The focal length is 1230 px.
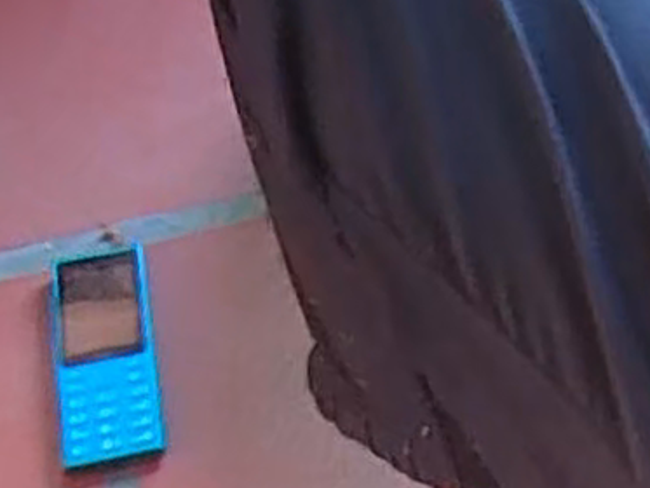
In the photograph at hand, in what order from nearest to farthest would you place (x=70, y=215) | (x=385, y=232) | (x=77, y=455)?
(x=385, y=232) < (x=77, y=455) < (x=70, y=215)

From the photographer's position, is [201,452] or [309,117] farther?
[201,452]

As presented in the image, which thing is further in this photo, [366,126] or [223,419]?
[223,419]

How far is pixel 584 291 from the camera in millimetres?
324

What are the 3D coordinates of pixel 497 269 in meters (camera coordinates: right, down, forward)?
(0.046, 0.007, 0.325)

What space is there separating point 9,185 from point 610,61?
544mm

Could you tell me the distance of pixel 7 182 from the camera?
31.17 inches

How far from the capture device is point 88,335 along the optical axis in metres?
0.675

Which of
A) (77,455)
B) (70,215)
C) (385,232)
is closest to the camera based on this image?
(385,232)

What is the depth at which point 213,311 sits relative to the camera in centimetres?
67.3

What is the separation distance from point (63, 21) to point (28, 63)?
39mm

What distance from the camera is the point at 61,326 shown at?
677 mm

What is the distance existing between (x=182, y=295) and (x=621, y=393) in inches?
15.42

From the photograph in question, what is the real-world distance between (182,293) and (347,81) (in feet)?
1.221

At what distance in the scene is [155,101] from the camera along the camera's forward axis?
2.638 ft

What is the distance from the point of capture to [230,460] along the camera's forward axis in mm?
630

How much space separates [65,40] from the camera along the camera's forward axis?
2.755ft

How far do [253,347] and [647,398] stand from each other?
35.4cm

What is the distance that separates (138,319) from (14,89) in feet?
0.764

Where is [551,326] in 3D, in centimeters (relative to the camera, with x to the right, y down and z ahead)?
(6.0, 2.2, 32.5)

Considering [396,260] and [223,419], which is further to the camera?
[223,419]

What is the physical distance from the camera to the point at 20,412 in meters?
0.656

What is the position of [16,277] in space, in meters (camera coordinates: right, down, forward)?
(-0.169, 0.018, 0.697)
